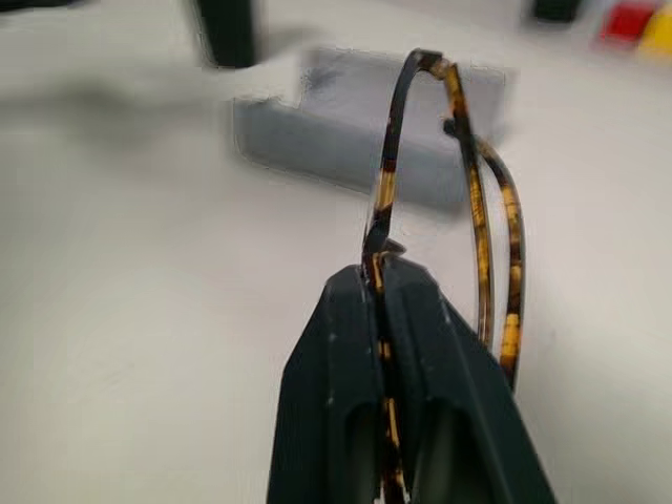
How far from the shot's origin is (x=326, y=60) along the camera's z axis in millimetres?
312

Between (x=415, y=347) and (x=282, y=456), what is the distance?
0.081 feet

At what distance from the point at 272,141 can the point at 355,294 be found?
0.213 metres

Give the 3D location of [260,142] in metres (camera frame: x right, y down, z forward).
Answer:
(-0.048, -0.072, 0.273)

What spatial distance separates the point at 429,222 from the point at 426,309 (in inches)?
6.19

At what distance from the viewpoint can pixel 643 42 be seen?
0.428 metres

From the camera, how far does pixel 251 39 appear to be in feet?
1.288

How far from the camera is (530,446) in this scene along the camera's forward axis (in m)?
0.057

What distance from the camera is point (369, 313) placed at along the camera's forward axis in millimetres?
71

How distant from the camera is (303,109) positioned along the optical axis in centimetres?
25.6

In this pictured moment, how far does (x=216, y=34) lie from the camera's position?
380 millimetres

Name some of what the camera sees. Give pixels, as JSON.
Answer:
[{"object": "glasses", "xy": [479, 222]}]

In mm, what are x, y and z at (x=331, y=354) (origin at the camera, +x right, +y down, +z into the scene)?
(0, 16, 63)

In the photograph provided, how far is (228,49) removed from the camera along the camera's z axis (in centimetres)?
38.9
